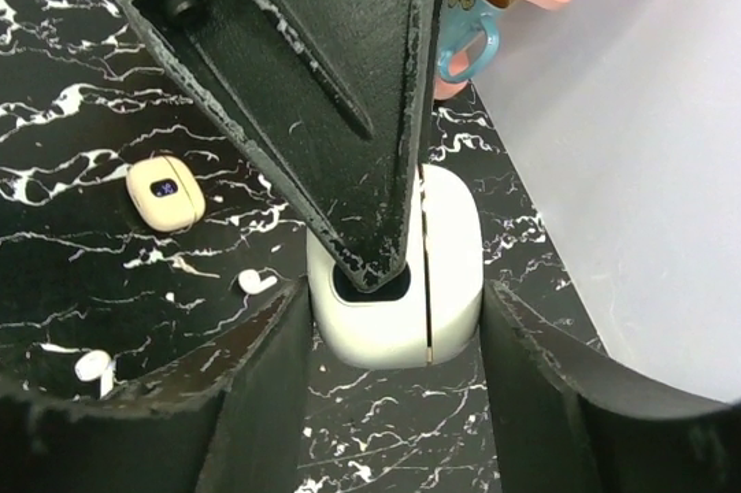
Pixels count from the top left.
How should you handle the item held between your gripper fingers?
Gently, without squeezing too hard.

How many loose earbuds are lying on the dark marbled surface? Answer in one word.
Two

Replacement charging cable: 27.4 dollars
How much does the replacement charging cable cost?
The replacement charging cable costs 27.4 dollars.

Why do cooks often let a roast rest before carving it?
Resting helps the meat keep its juices when it is cut.

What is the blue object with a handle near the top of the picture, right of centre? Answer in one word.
Mug

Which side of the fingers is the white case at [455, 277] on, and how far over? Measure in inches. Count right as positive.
+0.6

